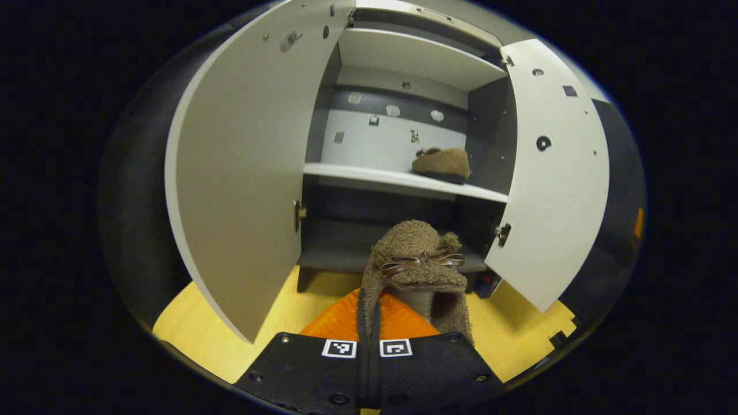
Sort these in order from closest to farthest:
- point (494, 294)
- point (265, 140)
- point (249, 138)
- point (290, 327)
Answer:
1. point (249, 138)
2. point (265, 140)
3. point (290, 327)
4. point (494, 294)

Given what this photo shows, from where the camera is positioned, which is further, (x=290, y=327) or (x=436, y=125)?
(x=436, y=125)

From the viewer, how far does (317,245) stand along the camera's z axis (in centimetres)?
40.5

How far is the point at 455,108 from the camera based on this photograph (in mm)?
510

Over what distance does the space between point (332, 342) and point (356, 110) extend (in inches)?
24.14

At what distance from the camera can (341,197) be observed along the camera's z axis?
22.63 inches

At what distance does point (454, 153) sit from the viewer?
35.7cm

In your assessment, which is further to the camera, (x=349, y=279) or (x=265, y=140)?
(x=349, y=279)

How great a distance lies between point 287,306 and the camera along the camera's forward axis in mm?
326

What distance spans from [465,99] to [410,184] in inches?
20.73

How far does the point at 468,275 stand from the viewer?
40.6 cm

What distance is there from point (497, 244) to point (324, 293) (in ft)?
1.452

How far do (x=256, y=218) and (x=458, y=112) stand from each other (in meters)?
0.695

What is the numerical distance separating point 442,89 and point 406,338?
2.440 feet

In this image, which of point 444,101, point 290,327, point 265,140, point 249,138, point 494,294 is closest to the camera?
point 249,138

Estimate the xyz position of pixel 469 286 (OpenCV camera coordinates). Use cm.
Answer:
(28.5, 24.7, 42.2)

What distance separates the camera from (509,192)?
353 millimetres

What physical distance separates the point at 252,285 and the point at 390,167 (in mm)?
530

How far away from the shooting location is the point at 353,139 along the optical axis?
541 millimetres

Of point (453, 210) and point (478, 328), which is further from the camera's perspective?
point (453, 210)

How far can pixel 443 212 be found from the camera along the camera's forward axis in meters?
0.624

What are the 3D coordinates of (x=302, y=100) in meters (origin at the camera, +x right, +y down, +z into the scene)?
(-0.098, -0.185, 0.218)

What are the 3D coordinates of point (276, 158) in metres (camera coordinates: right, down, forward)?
(-0.110, -0.071, 0.195)
